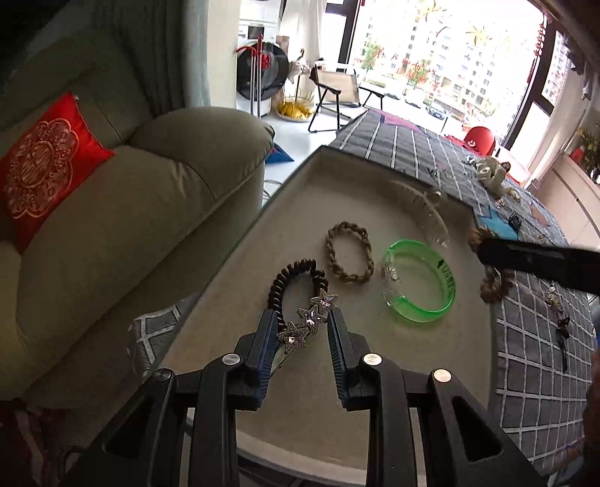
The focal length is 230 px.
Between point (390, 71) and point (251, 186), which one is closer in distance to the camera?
point (251, 186)

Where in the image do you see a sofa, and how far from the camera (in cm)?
(124,225), 31.4 cm

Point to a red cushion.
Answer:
(41, 165)

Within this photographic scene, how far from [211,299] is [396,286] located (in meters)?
0.132

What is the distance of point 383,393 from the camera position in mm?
61

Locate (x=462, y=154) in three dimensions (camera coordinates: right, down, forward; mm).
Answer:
(420, -268, 460)

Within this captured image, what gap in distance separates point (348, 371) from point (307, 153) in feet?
4.905

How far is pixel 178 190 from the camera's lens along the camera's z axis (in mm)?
371

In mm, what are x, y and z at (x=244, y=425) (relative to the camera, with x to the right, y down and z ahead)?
(-34, 100, 108)

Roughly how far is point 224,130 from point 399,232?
43.7 centimetres

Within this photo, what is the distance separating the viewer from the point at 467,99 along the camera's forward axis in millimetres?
1329

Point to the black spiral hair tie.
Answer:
[289,278]

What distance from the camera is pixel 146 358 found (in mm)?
139

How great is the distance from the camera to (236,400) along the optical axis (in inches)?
2.56

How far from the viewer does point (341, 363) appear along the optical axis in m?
0.078

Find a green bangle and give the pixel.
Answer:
(419,281)

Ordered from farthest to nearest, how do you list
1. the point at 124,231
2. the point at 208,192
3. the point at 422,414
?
the point at 208,192 → the point at 124,231 → the point at 422,414

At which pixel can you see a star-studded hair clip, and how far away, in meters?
[307, 317], 0.139 meters

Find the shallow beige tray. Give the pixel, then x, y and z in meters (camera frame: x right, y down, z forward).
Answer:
(232, 270), at (-0.048, 0.009, 0.152)

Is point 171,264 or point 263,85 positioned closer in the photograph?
point 171,264

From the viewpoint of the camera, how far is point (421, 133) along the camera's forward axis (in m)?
0.485

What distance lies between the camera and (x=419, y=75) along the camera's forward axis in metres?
1.389

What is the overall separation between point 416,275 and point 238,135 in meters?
0.449
